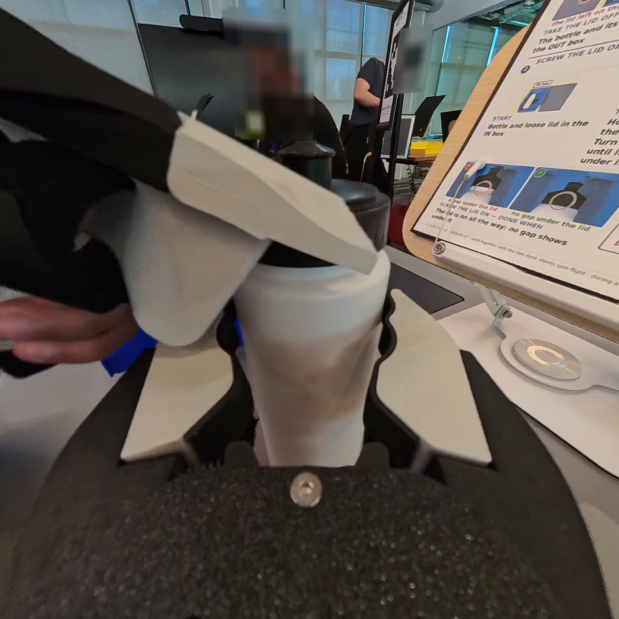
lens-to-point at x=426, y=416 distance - 6.7 centimeters
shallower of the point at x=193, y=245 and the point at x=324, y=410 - the point at x=193, y=245
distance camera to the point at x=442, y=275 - 49.3 centimeters
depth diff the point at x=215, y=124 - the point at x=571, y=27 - 292.2 centimeters
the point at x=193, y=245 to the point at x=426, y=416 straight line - 7.4 centimeters
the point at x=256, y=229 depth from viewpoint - 6.1 centimeters
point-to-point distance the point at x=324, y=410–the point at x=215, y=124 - 394.8 centimeters
